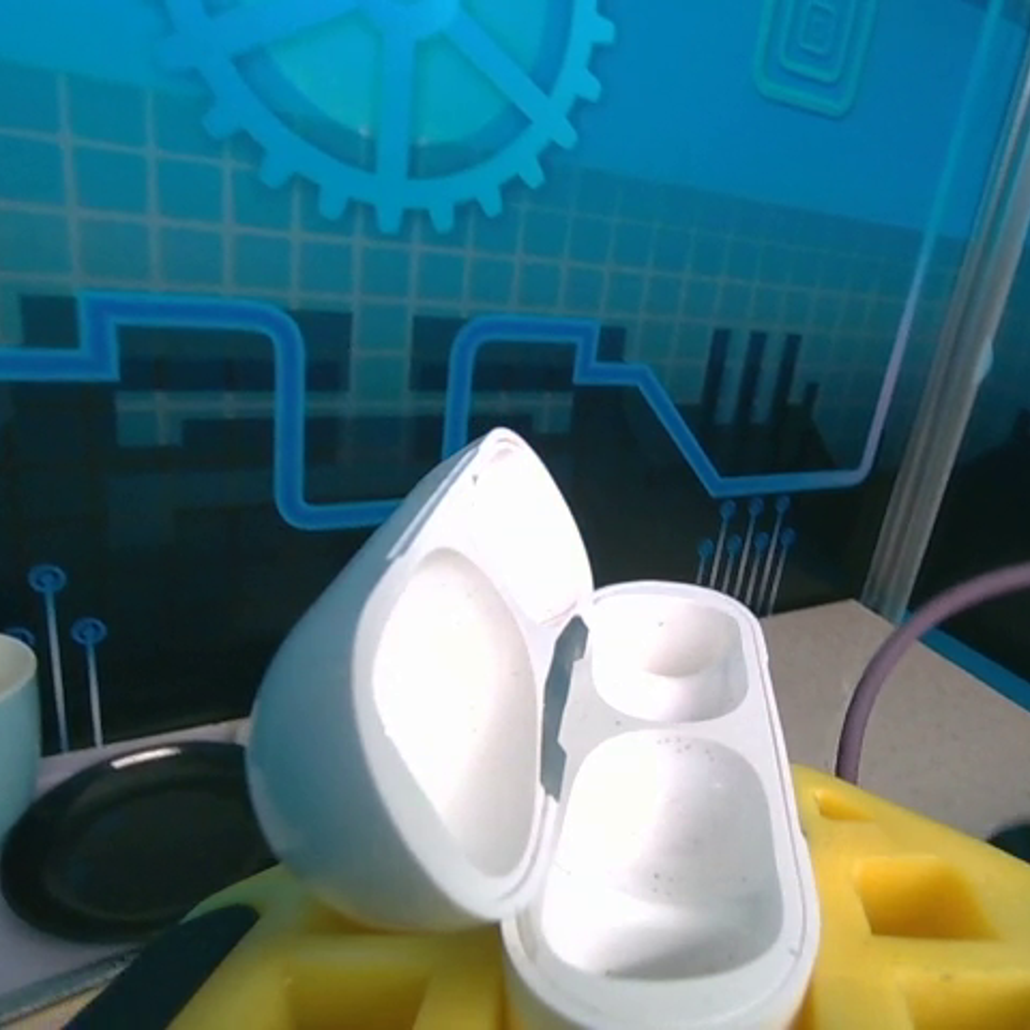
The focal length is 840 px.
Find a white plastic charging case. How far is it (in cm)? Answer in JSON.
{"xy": [494, 741], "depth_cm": 6.3}
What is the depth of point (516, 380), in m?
0.622
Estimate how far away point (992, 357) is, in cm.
86.2
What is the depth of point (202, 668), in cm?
56.8
